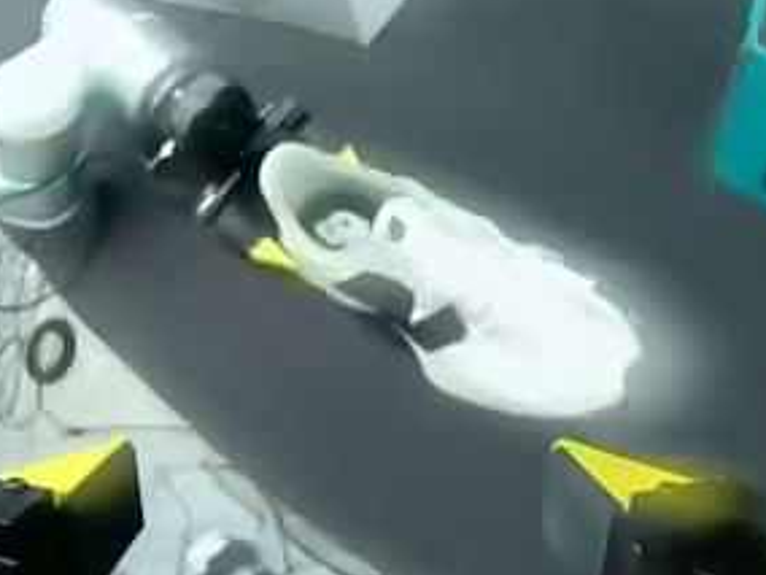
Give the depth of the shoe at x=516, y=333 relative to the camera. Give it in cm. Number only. 33.9
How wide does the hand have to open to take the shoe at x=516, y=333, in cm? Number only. 9.3
